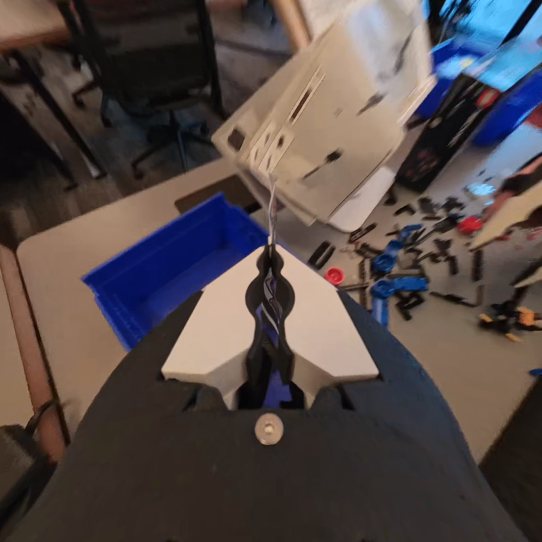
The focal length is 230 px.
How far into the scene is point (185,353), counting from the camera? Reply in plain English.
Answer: Roughly 6.9 centimeters.
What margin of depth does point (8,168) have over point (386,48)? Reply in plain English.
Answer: by 111.6 centimeters
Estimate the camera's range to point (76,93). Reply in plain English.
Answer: Roughly 175.4 centimeters from the viewpoint.
